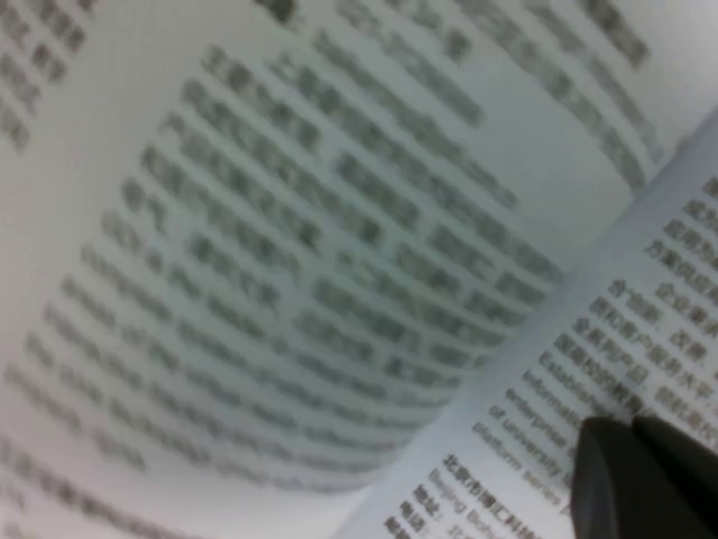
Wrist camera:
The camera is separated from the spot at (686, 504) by 87 millimetres.
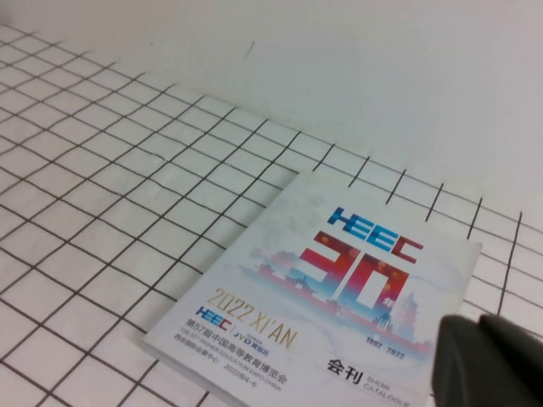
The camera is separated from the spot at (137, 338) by 427 millimetres.
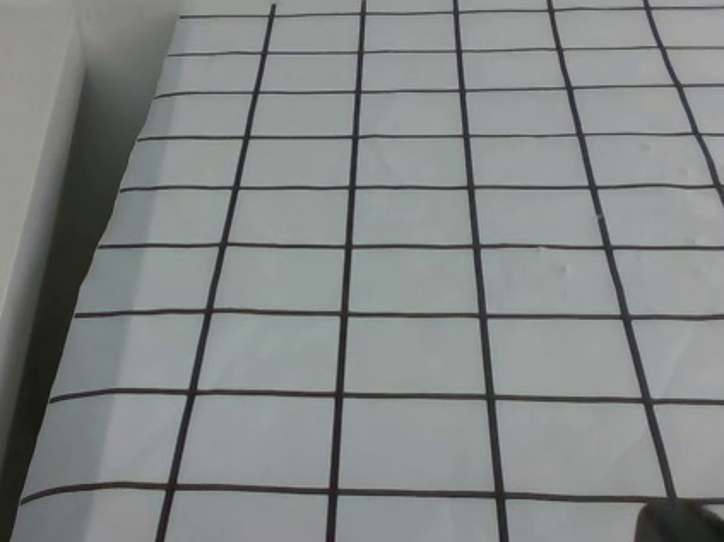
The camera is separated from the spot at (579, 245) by 400 millimetres.
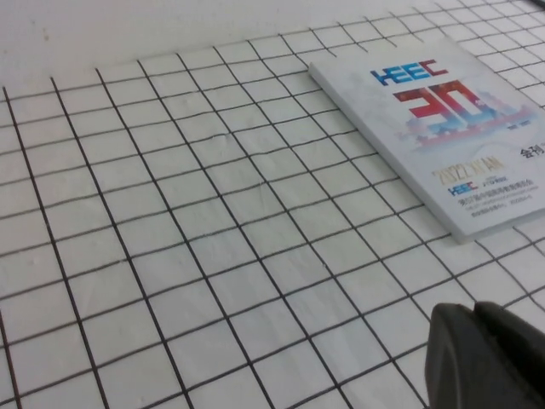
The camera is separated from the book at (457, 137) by 552 millimetres.
